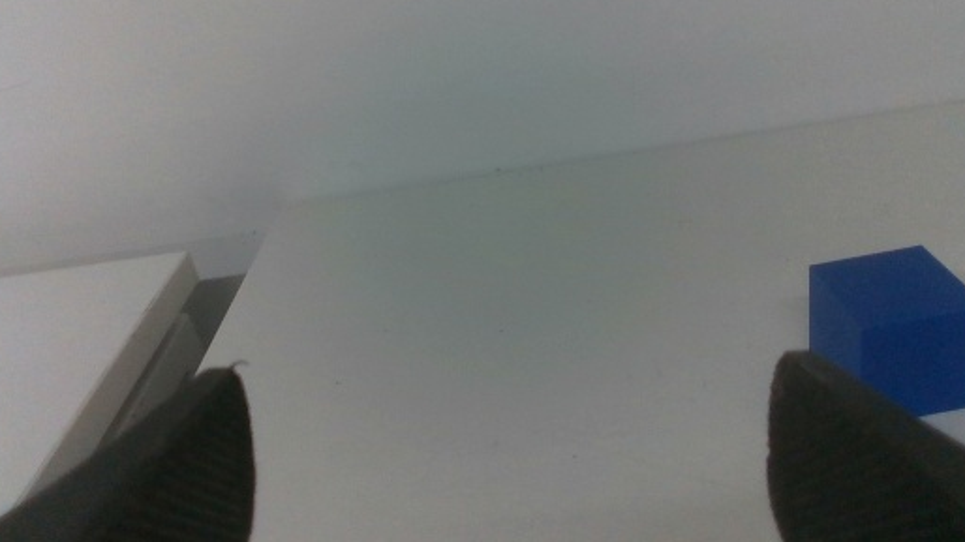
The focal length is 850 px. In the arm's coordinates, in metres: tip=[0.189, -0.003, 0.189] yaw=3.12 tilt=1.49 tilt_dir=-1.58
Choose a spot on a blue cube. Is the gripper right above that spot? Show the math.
Blue cube: at (898, 327)
Where the gripper would land: below the picture
Error right in the picture ≈ 0.139 m
Error up in the picture ≈ 0.182 m
Picture right, in the arm's axes = (cos(yaw), sin(yaw)) = (cos(3.12), sin(3.12)) = (-1.000, 0.022)
Picture up, in the arm's axes = (-sin(yaw), cos(yaw)) = (-0.022, -1.000)
Move = error right × picture right + error up × picture up = 0.139 × (-1.000, 0.022) + 0.182 × (-0.022, -1.000) = (-0.143, -0.179) m
Target = tip + move = (0.189, -0.003) + (-0.143, -0.179) = (0.046, -0.182) m
Distance to move = √((-0.143)² + (-0.179)²) = 0.229 m
Lined up (within 0.02 m)? 0.229 ≥ 0.02, so no
